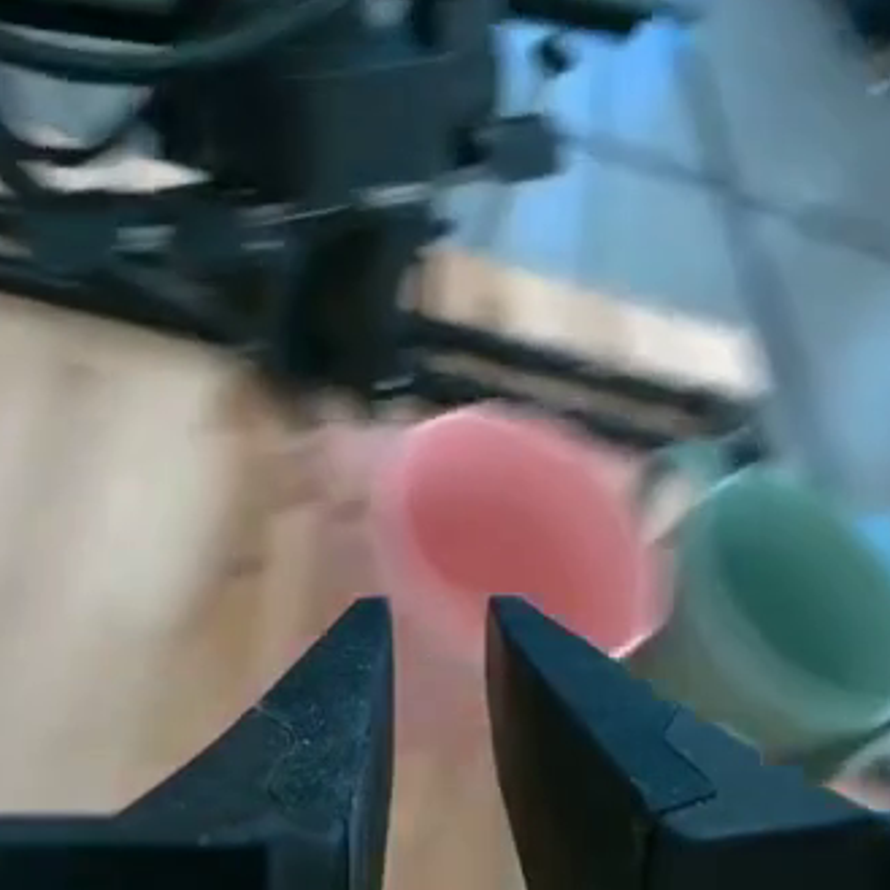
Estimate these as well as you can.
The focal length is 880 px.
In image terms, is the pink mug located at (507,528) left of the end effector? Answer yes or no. no
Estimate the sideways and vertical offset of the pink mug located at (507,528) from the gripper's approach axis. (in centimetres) right 3.3 cm, then down 5.9 cm
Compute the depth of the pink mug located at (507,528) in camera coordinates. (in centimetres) 28.4 cm
